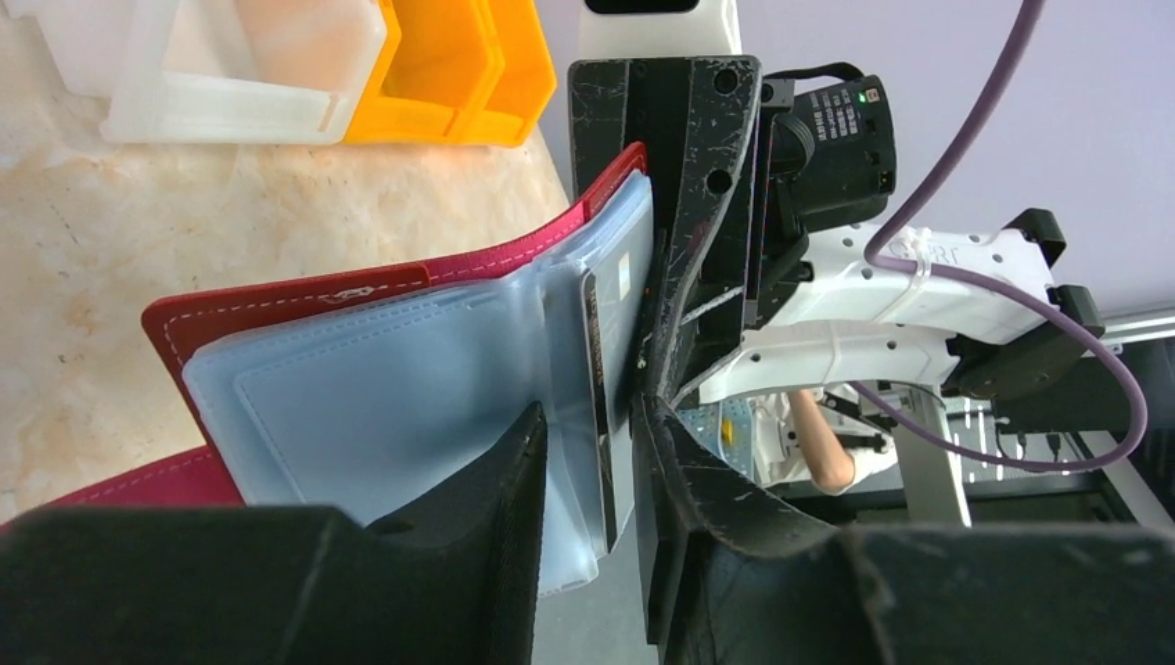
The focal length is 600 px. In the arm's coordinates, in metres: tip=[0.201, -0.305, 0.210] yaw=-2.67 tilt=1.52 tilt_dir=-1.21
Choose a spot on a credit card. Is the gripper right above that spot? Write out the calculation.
Credit card: pixel (604, 347)
Spot straight below the gripper: (597, 410)
Error right in the image ≈ -0.010 m
Error up in the image ≈ 0.011 m
Image right, in the arm's axes = (cos(yaw), sin(yaw)) = (cos(-2.67), sin(-2.67)) = (-0.891, -0.454)
Image up, in the arm's axes = (-sin(yaw), cos(yaw)) = (0.454, -0.891)
Move = error right × image right + error up × image up = -0.010 × (-0.891, -0.454) + 0.011 × (0.454, -0.891) = (0.014, -0.005) m
Goal = tip + move = (0.201, -0.305) + (0.014, -0.005) = (0.215, -0.310) m
Distance to move = √(0.014² + (-0.005)²) = 0.015 m
Lined up (within 0.02 m)? 0.015 < 0.02, so yes
